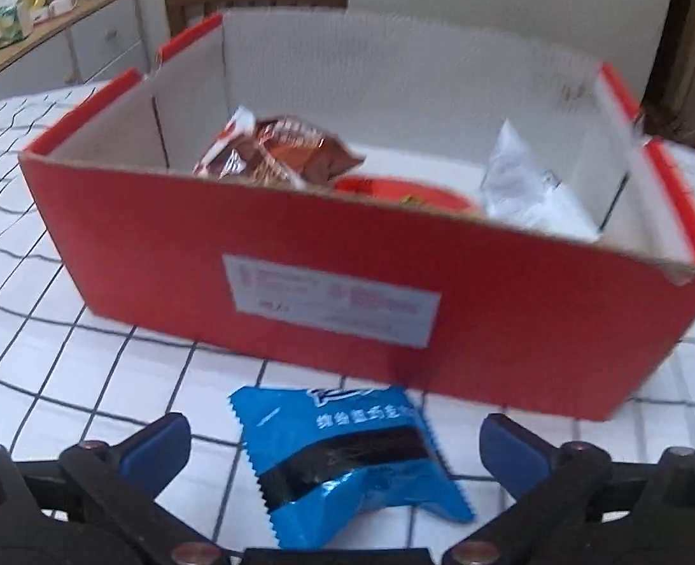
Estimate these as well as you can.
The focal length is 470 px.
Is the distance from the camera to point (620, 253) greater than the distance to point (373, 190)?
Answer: no
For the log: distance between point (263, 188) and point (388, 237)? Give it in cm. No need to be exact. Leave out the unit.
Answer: 4
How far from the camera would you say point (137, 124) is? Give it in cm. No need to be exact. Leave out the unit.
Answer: 23
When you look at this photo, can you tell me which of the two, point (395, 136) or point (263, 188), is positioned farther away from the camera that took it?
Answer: point (395, 136)
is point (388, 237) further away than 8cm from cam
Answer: yes
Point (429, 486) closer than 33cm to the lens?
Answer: yes
